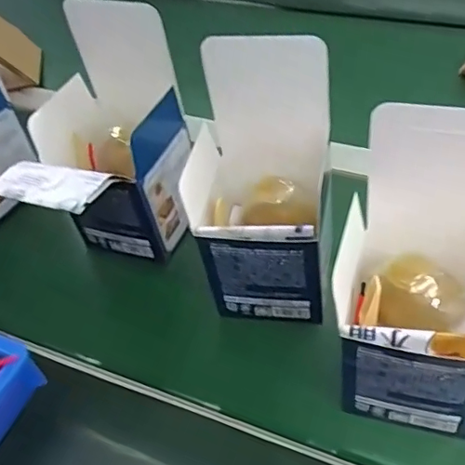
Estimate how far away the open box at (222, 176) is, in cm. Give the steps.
Opposite edges: (260, 36), (247, 317)
Actual size ≈ 19.1 cm
Apparent size = sqrt((260 - 247)^2 + (317 - 36)^2) = 281 px
Focal length ≈ 550 px
Distance = focal length * actual size / apparent size = 550 * 19.1 / 281 = 37.4 cm
